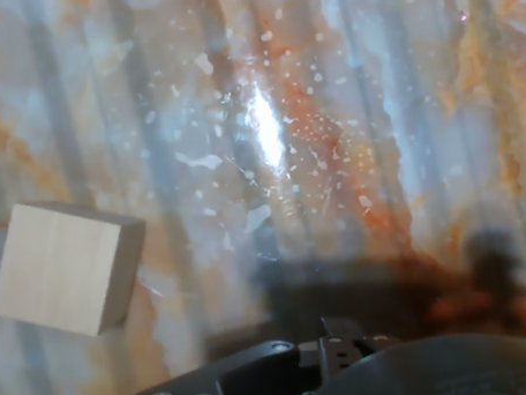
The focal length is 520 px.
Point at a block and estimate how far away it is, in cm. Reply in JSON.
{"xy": [74, 245], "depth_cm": 23.1}
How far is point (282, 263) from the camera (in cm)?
27.6
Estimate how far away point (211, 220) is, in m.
0.277
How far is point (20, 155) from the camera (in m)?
0.278
